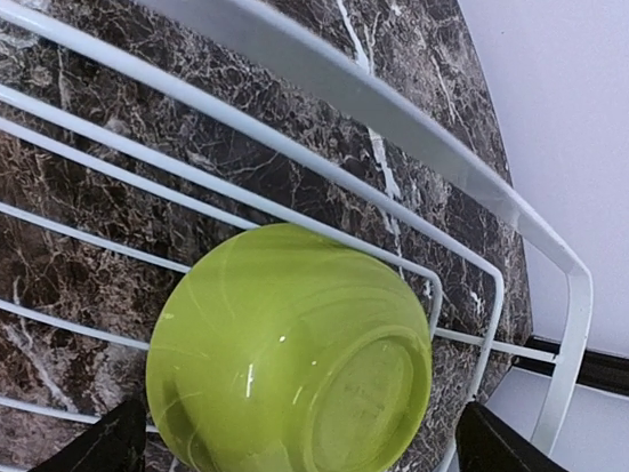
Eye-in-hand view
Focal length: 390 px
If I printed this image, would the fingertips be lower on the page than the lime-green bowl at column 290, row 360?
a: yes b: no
a: yes

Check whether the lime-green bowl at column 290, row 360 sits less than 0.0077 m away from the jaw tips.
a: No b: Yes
a: No

